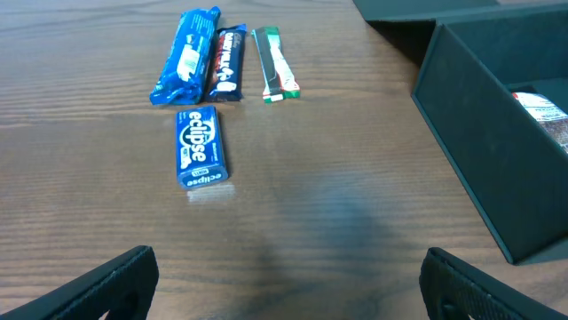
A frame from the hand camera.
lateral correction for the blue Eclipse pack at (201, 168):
left
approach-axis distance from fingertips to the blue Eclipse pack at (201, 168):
13.6 centimeters
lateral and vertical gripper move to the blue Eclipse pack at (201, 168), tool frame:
left 6.8 centimeters, then down 3.6 centimeters
